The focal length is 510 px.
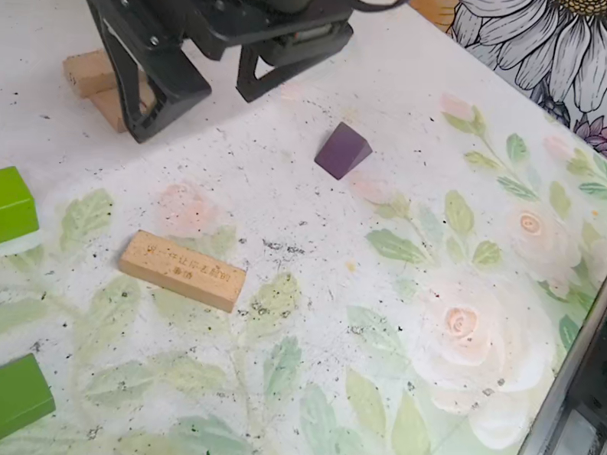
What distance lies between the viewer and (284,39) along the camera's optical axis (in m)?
0.255

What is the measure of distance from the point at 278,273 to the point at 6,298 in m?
0.161

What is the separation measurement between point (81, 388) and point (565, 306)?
369mm

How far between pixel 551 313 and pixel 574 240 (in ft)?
0.335

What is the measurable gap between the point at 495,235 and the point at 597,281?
0.108 meters

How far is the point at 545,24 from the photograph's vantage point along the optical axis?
64.3cm

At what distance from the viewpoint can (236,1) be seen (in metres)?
0.237

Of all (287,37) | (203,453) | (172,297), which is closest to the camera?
(287,37)

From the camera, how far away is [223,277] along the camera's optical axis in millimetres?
353

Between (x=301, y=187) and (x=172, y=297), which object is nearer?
(x=172, y=297)

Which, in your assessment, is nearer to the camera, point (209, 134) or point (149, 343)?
point (149, 343)

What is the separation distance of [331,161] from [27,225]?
225mm

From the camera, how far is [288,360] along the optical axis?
34.3 centimetres

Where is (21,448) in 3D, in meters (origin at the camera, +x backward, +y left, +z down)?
(-0.286, 0.136, 0.102)

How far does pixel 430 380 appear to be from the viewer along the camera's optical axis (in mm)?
357

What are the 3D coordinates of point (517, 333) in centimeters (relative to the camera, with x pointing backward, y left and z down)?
(-39.7, -17.4, 8.0)

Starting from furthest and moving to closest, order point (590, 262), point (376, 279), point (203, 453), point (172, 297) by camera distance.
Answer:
point (590, 262), point (376, 279), point (172, 297), point (203, 453)

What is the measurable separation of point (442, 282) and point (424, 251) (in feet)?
0.101

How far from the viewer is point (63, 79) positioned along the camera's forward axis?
17.62 inches

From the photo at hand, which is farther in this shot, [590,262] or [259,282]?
[590,262]

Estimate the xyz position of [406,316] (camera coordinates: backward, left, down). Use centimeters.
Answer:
(-38.4, -7.9, 6.2)

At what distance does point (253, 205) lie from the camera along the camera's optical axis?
16.26 inches

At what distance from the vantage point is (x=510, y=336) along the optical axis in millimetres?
393
